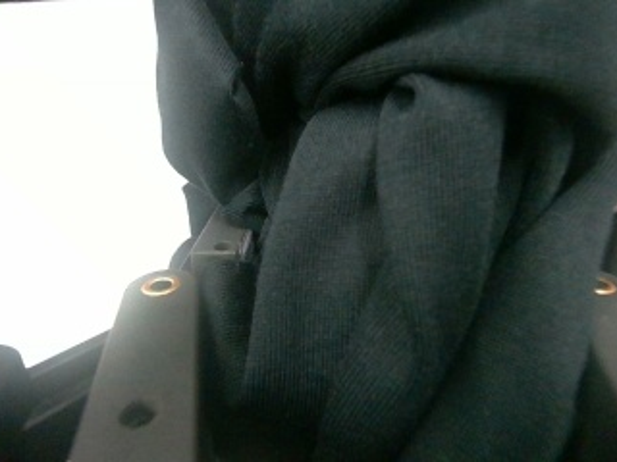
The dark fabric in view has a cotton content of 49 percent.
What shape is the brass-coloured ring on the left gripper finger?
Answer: It is a round ring that looks like an oval from this angle.
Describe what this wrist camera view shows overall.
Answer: A bunched-up piece of dark fabric fills most of the view, hanging in folds very close to the camera. Parts of a gripper with holes in them show at the lower left and right edges. The upper left of the background is a bright, washed-out white.
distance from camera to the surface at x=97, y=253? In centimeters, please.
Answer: It's 29.3 cm away.
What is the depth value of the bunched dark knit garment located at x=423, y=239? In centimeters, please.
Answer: Roughly 6.1 cm from the viewpoint.
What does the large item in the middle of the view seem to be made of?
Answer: Ribbed knit fabric
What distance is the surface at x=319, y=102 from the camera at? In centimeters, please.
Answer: That's 7.5 cm.
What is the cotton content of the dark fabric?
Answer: The dark fabric has a cotton content of 49 percent.
